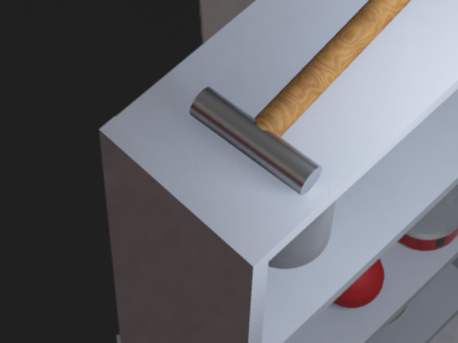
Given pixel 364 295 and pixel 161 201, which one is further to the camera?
pixel 364 295

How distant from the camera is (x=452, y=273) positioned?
77.29 inches

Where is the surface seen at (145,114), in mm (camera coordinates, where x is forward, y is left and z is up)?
(1293, 65, 45)

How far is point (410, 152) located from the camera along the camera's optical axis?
5.034ft

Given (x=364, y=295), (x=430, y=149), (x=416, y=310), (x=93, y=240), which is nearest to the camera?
(x=430, y=149)

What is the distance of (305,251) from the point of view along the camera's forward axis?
1451 mm

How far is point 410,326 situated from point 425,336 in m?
0.021

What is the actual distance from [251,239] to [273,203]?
1.40 inches

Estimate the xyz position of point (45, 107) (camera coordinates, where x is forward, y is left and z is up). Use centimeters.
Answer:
(291.7, 32.4, 11.3)

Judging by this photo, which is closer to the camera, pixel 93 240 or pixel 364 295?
pixel 364 295

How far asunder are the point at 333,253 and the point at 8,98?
5.036 feet

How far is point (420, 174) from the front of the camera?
1523mm

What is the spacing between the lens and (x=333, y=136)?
1.286 meters

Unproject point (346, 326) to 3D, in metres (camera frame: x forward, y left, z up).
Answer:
(1.687, -0.120, -0.159)

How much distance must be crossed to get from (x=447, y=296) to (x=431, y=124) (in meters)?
0.447

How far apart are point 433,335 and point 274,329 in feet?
1.727

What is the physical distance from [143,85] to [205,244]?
168.4 cm

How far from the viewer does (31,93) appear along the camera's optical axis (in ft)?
9.614

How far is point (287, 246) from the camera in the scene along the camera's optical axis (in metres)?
1.435

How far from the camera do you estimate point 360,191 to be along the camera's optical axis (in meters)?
1.513

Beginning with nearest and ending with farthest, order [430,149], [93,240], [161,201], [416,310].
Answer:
[161,201] → [430,149] → [416,310] → [93,240]

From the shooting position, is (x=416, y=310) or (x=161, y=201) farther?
(x=416, y=310)

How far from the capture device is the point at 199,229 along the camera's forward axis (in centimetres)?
126.5
